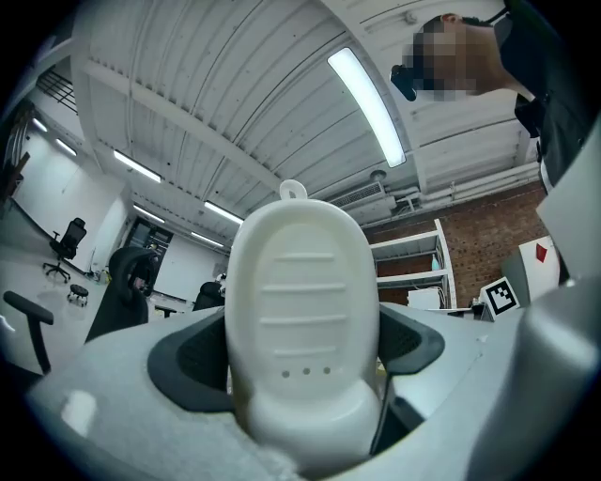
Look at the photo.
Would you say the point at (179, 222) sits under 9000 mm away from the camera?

yes

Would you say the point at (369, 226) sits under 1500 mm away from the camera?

no

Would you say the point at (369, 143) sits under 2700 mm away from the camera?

yes

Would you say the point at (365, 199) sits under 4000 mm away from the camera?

yes

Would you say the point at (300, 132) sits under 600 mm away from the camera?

no

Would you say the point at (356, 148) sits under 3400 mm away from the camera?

yes

